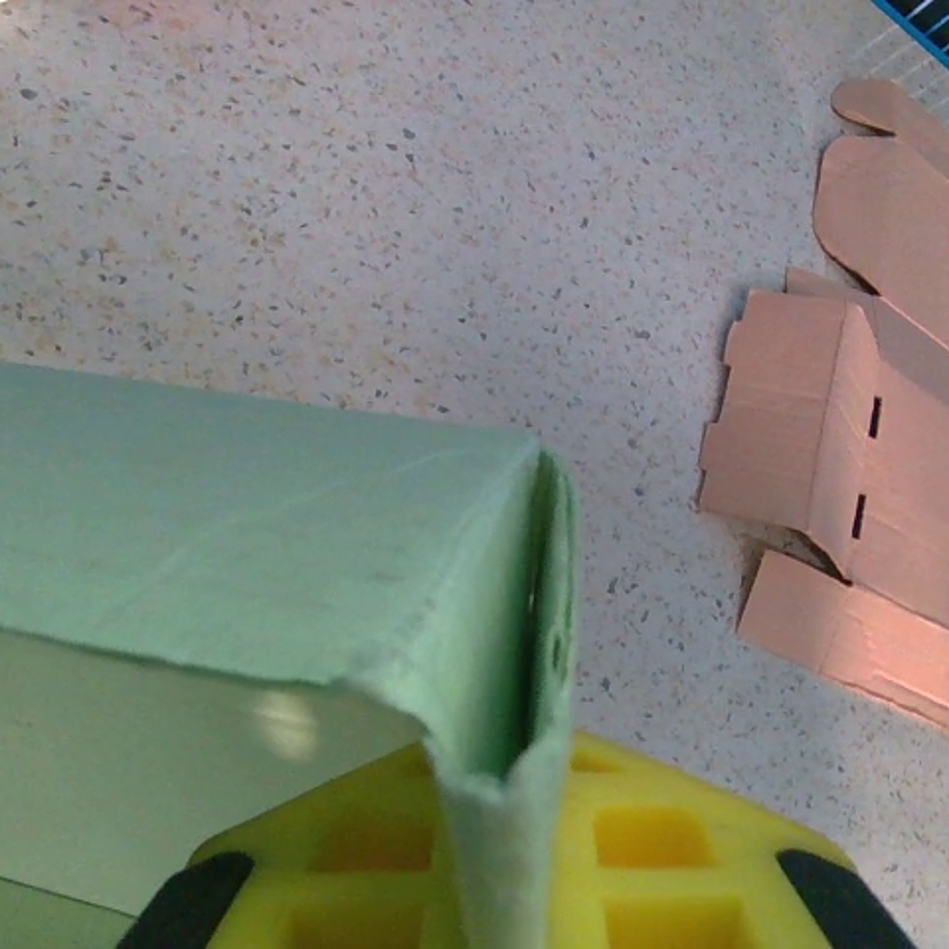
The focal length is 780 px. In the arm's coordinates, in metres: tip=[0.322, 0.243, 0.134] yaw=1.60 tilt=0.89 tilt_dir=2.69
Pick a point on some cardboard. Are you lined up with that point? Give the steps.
Cardboard: at (876, 103)
Where the gripper would land if lowered vertically: (273, 745)
Offset right in the picture ≈ 0.280 m
Offset up in the picture ≈ 0.310 m
Picture right, in the arm's axes = (cos(yaw), sin(yaw)) = (cos(1.60), sin(1.60)) = (-0.029, 1.000)
Picture up, in the arm's axes = (-sin(yaw), cos(yaw)) = (-1.000, -0.029)
Move = offset right × picture right + offset up × picture up = 0.280 × (-0.029, 1.000) + 0.310 × (-1.000, -0.029) = (-0.318, 0.271) m
Goal = tip + move = (0.322, 0.243) + (-0.318, 0.271) = (0.004, 0.514) m
Length of the move = √((-0.318)² + 0.271²) = 0.418 m
Lined up (within 0.02 m)? 0.418 ≥ 0.02, so no
